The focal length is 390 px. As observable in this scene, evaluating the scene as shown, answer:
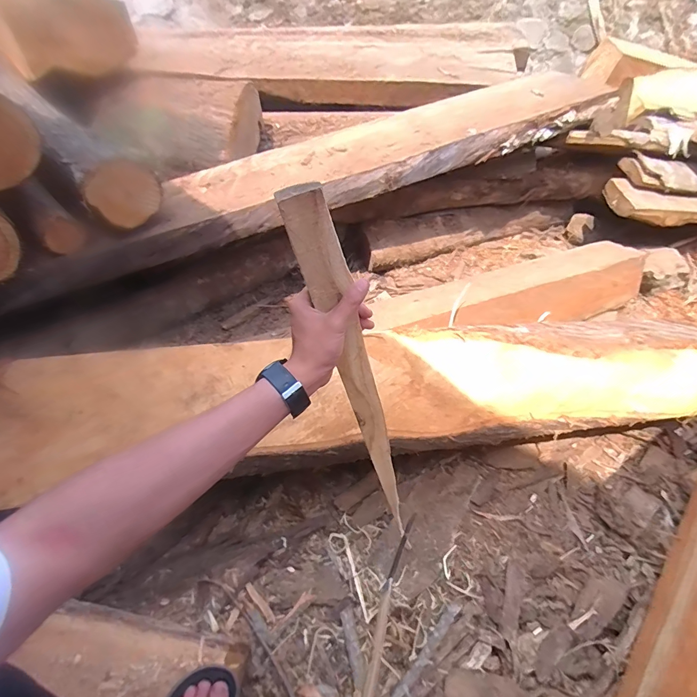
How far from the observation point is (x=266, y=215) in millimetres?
1161

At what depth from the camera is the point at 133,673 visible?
0.585 metres

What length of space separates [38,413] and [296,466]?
19.92 inches

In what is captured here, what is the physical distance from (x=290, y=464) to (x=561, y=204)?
1.804m

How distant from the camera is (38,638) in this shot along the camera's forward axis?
61.0 centimetres

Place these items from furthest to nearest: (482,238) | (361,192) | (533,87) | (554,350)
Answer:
1. (482,238)
2. (533,87)
3. (361,192)
4. (554,350)

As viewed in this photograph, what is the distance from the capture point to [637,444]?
1063mm

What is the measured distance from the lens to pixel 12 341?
110.2 centimetres

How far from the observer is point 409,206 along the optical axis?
5.392 feet

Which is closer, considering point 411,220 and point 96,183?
point 96,183

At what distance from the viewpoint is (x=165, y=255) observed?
44.17 inches

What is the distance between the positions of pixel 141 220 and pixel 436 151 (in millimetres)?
933

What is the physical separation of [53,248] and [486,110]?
1520 mm

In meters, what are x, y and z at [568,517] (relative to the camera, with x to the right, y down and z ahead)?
(0.529, 0.408, 0.929)

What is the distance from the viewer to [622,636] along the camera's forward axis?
73.2 cm

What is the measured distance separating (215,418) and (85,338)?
1.102 m

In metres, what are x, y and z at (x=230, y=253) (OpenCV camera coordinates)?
(-0.448, -0.363, 1.471)

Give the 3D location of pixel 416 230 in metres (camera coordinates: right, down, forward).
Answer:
(0.293, -0.508, 1.665)

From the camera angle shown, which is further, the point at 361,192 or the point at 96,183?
the point at 361,192

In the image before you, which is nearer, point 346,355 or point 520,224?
point 346,355

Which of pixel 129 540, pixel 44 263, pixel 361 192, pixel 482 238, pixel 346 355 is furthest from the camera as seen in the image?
pixel 482 238

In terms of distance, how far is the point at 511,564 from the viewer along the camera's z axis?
0.854 meters

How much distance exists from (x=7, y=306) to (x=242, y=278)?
69.3 cm
